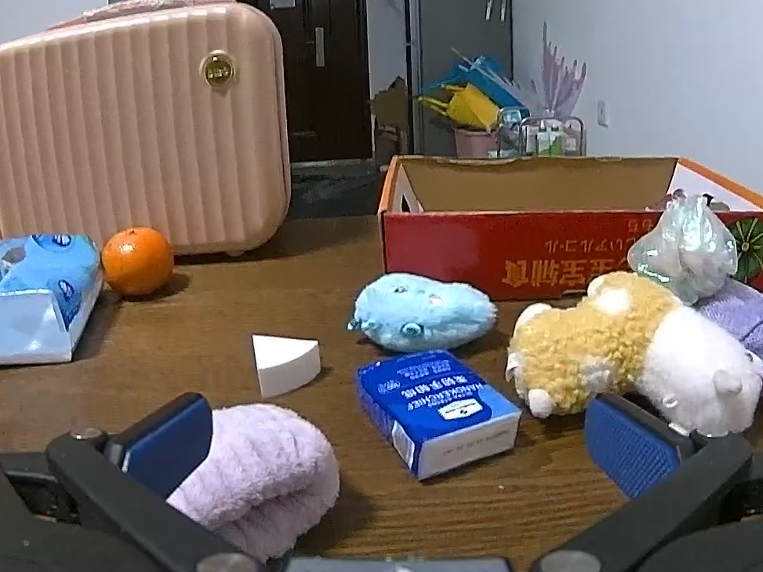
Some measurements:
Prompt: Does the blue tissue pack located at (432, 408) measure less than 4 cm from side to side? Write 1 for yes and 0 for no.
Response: 0

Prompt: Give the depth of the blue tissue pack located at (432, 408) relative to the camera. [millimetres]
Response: Somewhere near 265 mm.

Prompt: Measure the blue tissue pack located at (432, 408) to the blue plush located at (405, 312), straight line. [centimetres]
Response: It's about 9.4 cm.

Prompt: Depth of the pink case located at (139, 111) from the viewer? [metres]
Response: Maybe 0.476 m.

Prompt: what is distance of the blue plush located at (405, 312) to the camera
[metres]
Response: Roughly 0.351 m from the viewpoint.

